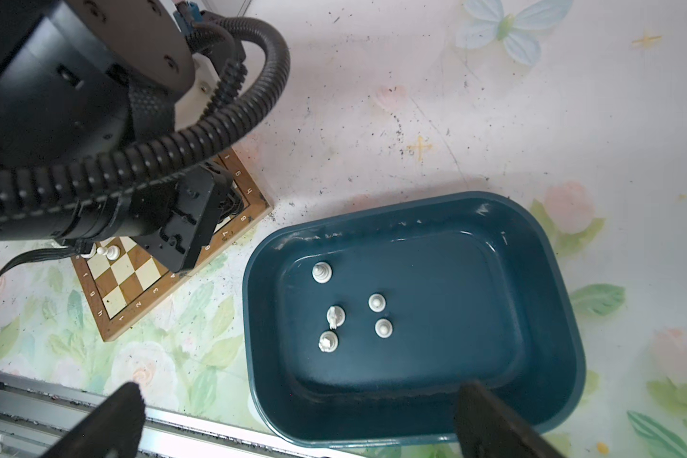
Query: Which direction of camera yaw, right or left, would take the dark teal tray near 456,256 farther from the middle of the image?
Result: Left.
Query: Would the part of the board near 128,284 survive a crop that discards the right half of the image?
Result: Yes.
